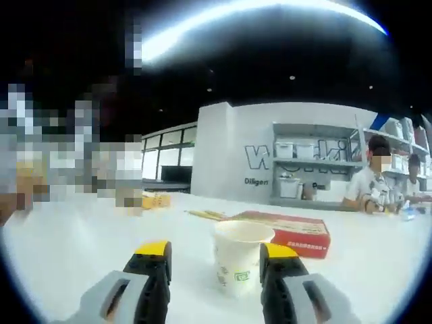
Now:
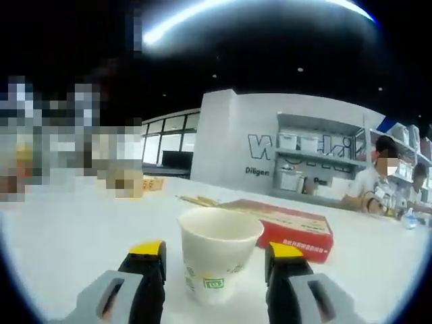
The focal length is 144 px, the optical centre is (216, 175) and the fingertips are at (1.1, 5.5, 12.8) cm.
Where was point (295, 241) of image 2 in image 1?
[298, 242]
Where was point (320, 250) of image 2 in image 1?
[319, 248]
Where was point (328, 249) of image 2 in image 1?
[326, 246]
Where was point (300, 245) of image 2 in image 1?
[302, 245]
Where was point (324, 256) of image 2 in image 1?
[323, 252]
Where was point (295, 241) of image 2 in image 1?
[297, 242]
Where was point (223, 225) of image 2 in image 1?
[247, 231]
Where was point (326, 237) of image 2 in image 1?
[324, 237]
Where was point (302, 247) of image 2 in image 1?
[303, 246]
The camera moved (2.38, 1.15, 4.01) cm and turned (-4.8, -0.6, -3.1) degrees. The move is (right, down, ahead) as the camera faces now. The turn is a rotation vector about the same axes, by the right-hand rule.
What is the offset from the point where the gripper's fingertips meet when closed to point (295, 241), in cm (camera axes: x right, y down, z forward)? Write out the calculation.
Same point in image 1: (298, 242)
Lens distortion: too large to triangulate
Estimated depth ≈ 17.4 cm
Right of the camera ≈ 11.8 cm
Down from the camera ≈ 9.8 cm
From the fingertips = (right, down, depth) - fingertips = (11.8, 9.8, 17.4) - (1.1, 5.5, 12.8) = (10.7, 4.3, 4.6) cm
Between the fingers? no
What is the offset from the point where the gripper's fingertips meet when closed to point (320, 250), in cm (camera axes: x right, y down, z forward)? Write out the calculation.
Same point in image 1: (319, 248)
Lens distortion: too large to triangulate
Estimated depth ≈ 14.8 cm
Right of the camera ≈ 15.2 cm
Down from the camera ≈ 11.1 cm
From the fingertips = (right, down, depth) - fingertips = (15.2, 11.1, 14.8) - (1.1, 5.5, 12.8) = (14.1, 5.6, 2.0) cm
Between the fingers? no
